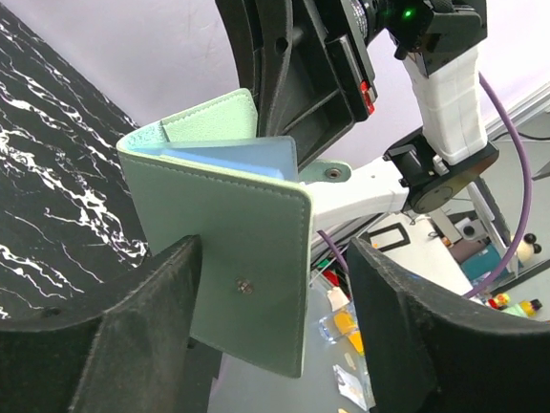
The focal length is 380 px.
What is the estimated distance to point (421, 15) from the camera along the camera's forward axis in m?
0.270

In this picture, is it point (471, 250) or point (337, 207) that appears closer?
point (337, 207)

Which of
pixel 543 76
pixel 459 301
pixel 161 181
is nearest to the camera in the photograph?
pixel 459 301

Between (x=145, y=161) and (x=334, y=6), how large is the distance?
145 mm

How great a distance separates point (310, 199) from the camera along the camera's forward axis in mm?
113

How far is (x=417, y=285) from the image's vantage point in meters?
0.094

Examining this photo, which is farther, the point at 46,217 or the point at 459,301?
the point at 46,217

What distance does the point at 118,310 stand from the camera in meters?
0.076

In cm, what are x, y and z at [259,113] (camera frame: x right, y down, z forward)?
(-0.8, -5.0, 19.9)

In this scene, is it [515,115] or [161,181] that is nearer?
[161,181]

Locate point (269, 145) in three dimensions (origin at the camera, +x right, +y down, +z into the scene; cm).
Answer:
(-0.2, -2.4, 14.9)

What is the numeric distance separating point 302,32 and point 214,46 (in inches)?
18.58

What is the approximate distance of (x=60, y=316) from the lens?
0.069m

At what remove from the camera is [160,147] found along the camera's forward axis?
14.0cm

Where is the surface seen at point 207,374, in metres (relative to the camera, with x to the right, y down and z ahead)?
(-0.081, 0.201, 0.450)

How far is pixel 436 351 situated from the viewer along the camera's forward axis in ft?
0.226

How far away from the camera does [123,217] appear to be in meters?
0.501

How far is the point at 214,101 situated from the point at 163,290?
10.4 cm

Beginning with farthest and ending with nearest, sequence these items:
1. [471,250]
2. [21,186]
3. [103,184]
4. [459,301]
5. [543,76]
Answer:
1. [471,250]
2. [543,76]
3. [103,184]
4. [21,186]
5. [459,301]

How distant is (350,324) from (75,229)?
534 millimetres

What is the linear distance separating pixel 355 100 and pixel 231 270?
0.439 ft

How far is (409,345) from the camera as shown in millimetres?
83

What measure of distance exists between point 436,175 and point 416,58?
199 mm
